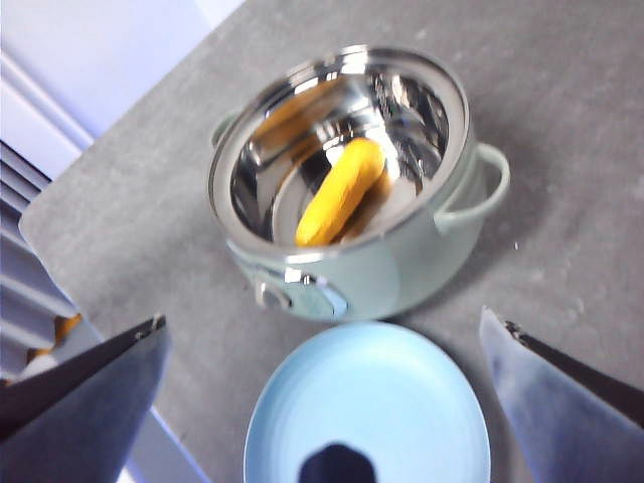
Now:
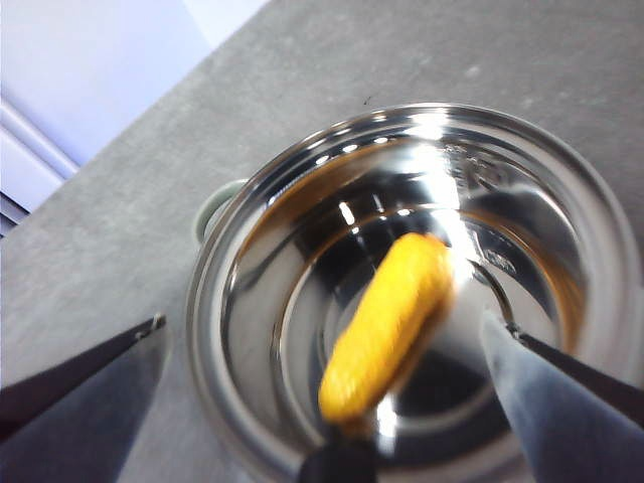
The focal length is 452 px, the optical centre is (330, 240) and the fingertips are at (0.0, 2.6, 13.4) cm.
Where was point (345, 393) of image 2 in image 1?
[310, 232]
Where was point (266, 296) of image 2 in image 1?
[262, 185]
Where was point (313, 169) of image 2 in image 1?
[293, 94]
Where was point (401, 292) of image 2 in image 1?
[347, 172]
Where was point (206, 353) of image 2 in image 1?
[222, 203]
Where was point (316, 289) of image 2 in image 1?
[298, 185]
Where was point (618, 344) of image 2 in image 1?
[453, 173]
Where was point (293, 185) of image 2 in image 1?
[281, 105]
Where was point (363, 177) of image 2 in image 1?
[328, 105]
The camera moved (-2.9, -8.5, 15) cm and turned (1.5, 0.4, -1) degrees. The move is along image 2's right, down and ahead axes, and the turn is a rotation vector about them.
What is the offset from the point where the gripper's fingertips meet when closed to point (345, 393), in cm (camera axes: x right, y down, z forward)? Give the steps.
Match in image 1: (310, 232)
Lens distortion: small
With the camera's turn undone = (310, 232) rotated by (-1.5, -0.4, 1) degrees = (307, 243)
Parallax in y = 243 - 393 = -150 px
Pixels from centre = 243 - 240 = 3 px
Depth = (focal length * move down - pixels from centre * move ahead) / parallax = (452 * (-8.5) - 3 * 15) / (-150) = (-3842 - 45) / (-150) = -3887 / (-150) = 25.9 cm
Right of the camera = (x - centre x) * depth / focal length = (345 - 330) * 25.9 / 452 = 0.9 cm
Down from the camera = (y - centre y) * depth / focal length = (393 - 240) * 25.9 / 452 = 8.8 cm
Offset = (right, down, depth) - fingertips = (0.9, 8.8, 25.9) - (0.0, 2.6, 13.4) = (0.9, 6.2, 12.5) cm
Between the fingers? no
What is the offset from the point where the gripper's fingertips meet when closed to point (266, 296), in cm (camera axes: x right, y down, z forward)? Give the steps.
Match in image 1: (262, 185)
Lens distortion: small
With the camera's turn undone = (262, 185) rotated by (-1.5, -0.4, 1) degrees = (260, 196)
Parallax in y = 196 - 296 = -100 px
Pixels from centre = 196 - 240 = -44 px
Depth = (focal length * move down - pixels from centre * move ahead) / parallax = (452 * (-8.5) - (-44) * 15) / (-100) = (-3842 - (-660)) / (-100) = -3182 / (-100) = 31.8 cm
Right of the camera = (x - centre x) * depth / focal length = (266 - 330) * 31.8 / 452 = -4.5 cm
Down from the camera = (y - centre y) * depth / focal length = (296 - 240) * 31.8 / 452 = 3.9 cm
Offset = (right, down, depth) - fingertips = (-4.5, 3.9, 31.8) - (0.0, 2.6, 13.4) = (-4.5, 1.3, 18.4) cm
Between the fingers? no
